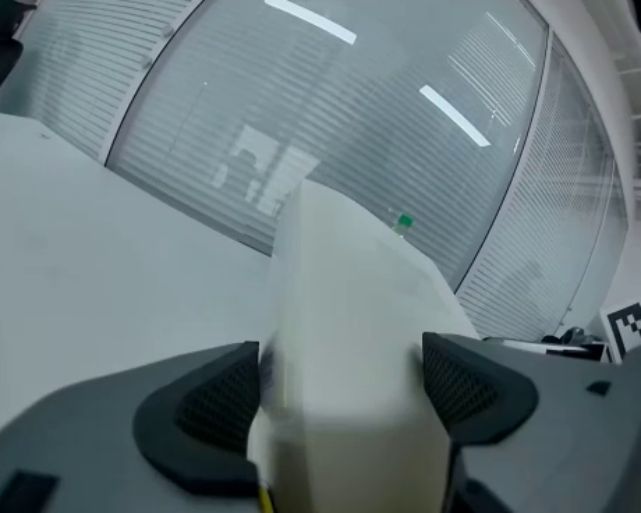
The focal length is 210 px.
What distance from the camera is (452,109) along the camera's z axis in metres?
0.43

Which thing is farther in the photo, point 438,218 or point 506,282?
point 506,282

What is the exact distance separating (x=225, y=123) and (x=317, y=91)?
0.23 m

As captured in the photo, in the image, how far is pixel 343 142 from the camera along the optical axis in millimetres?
448

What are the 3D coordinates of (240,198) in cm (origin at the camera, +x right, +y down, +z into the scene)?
(-18.9, -13.2, 46.7)

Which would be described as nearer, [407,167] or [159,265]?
[159,265]

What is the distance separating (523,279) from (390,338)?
3.123 ft

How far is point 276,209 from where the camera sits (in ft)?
1.59

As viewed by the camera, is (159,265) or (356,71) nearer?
(159,265)

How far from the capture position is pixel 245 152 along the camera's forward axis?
434 mm

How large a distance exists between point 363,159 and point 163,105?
0.51 m

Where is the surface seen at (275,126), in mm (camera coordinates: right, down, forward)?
(-109, -294, 421)

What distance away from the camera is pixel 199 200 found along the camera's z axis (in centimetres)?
45.6

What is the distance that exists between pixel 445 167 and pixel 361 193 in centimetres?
25.8

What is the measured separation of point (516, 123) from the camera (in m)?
0.45

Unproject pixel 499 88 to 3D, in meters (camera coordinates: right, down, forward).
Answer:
(0.581, -0.537, 0.411)

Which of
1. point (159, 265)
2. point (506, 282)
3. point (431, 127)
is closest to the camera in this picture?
point (159, 265)

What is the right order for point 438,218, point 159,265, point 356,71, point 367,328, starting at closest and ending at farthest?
1. point 367,328
2. point 159,265
3. point 356,71
4. point 438,218

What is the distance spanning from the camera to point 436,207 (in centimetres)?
52.2

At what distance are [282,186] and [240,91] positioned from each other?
0.812 feet

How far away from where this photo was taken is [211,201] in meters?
0.46

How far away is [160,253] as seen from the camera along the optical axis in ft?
0.95

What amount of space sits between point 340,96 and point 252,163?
0.863ft
